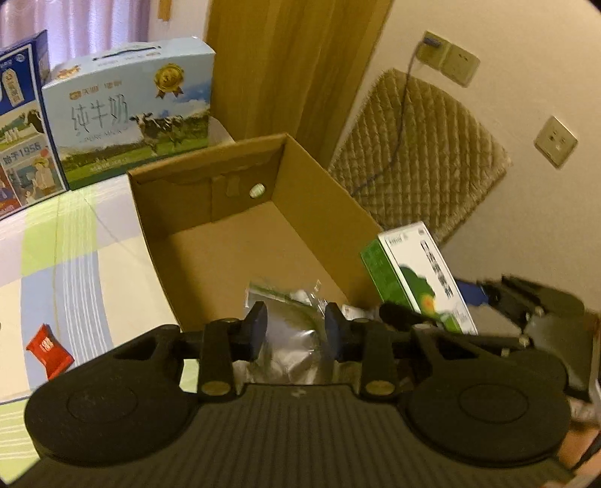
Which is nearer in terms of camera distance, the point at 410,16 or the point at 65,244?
the point at 65,244

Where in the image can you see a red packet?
[49,351]

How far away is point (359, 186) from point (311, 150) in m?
0.211

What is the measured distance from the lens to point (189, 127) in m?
0.426

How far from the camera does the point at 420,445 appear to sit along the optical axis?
0.040 meters

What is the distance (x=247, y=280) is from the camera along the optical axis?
36.2cm

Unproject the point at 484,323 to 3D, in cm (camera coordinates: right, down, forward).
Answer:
(56.4, 25.2, 69.0)

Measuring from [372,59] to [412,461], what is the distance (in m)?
0.907

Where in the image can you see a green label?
(285,300)

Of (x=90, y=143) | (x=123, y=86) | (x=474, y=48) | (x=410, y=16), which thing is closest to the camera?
(x=123, y=86)

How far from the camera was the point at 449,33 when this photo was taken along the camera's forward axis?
1.583 ft

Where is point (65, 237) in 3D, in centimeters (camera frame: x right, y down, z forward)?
(-35.5, -0.4, 31.7)

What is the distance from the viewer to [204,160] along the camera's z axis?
0.307 m

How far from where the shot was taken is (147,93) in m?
0.335

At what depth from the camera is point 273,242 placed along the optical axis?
0.410m

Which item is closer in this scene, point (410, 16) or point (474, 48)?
point (474, 48)

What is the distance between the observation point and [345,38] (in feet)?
1.960

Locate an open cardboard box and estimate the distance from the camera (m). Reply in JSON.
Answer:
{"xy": [210, 172], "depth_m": 0.327}

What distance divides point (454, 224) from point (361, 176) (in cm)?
31.4

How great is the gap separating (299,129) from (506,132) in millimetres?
581
